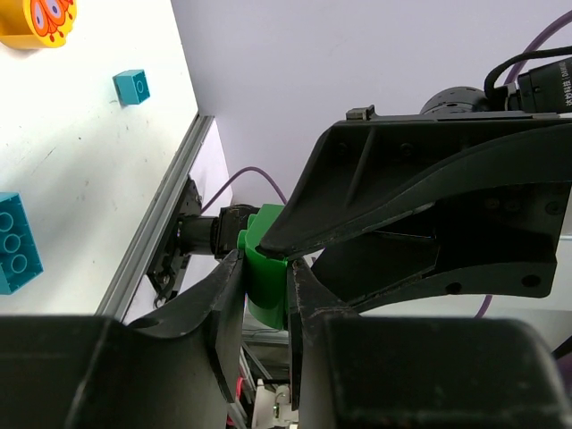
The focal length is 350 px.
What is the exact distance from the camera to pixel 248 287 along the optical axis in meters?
0.135

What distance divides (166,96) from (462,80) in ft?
1.660

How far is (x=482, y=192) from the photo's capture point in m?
0.155

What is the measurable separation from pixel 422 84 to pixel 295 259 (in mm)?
621

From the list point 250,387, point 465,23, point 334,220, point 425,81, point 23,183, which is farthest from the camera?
point 250,387

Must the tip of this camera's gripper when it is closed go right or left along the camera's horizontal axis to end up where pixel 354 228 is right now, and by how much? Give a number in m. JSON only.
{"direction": "right", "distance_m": 0.032}

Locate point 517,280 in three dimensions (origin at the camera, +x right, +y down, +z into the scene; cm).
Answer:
(10.5, 2.7, 15.2)

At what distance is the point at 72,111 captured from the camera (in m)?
0.323

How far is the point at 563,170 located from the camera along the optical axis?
0.127 metres

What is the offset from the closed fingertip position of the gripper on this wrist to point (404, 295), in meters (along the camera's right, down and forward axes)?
(0.059, 0.017, 0.001)

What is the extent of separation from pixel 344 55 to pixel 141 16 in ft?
1.116

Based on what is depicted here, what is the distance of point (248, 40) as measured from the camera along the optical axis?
61.2 centimetres

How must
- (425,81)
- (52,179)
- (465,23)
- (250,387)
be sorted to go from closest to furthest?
1. (52,179)
2. (465,23)
3. (425,81)
4. (250,387)

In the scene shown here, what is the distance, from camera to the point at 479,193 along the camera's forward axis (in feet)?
0.510

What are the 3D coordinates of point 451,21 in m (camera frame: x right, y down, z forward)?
(0.276, -0.315, 0.555)

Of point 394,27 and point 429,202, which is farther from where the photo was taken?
point 394,27

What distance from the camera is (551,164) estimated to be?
127 millimetres

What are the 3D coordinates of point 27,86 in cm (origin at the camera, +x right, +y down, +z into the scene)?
(-19.8, -10.3, 27.2)

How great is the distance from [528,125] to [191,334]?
5.53 inches

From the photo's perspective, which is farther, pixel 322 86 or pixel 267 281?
pixel 322 86

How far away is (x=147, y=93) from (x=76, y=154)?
5.03 inches

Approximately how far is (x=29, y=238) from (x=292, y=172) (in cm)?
61.9

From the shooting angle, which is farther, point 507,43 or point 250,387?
point 250,387

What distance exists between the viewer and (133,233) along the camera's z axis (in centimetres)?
43.9

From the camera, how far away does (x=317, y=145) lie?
0.165 metres

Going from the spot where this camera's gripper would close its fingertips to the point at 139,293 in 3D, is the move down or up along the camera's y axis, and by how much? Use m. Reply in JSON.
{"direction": "down", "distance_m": 0.081}

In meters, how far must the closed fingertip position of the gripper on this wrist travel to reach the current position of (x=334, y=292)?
0.033
